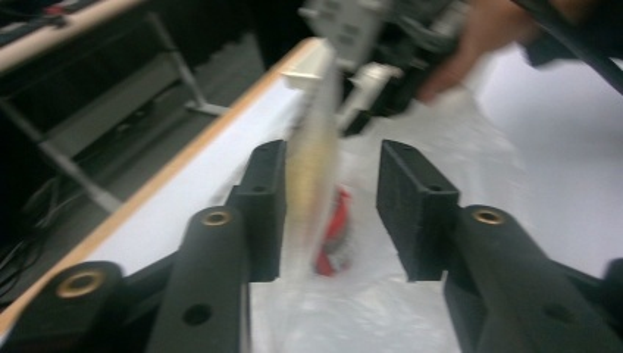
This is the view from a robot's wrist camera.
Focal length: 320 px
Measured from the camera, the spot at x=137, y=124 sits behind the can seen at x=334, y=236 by seventy inches.
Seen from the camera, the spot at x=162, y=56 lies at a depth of sixty-seven inches.
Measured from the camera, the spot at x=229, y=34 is ninety-five inches away.
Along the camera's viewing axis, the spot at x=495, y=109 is sixteen inches out.
